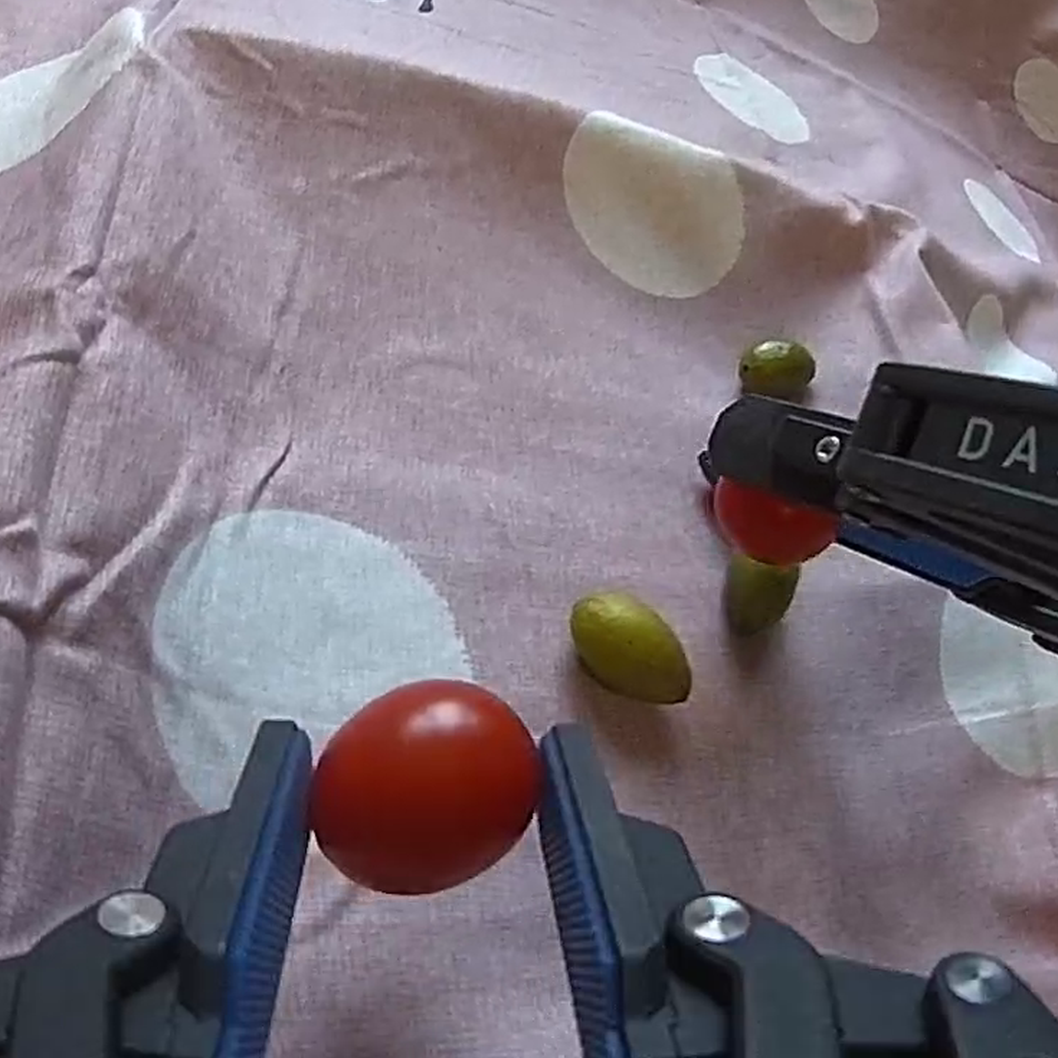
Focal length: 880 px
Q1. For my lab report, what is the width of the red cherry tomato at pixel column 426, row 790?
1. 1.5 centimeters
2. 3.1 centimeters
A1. 2

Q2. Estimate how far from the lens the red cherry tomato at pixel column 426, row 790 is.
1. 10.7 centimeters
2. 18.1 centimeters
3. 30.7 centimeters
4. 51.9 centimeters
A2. 1

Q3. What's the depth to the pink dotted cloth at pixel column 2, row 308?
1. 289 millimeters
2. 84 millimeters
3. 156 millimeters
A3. 3

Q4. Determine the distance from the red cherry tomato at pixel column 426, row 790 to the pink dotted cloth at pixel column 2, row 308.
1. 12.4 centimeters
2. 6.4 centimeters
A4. 1

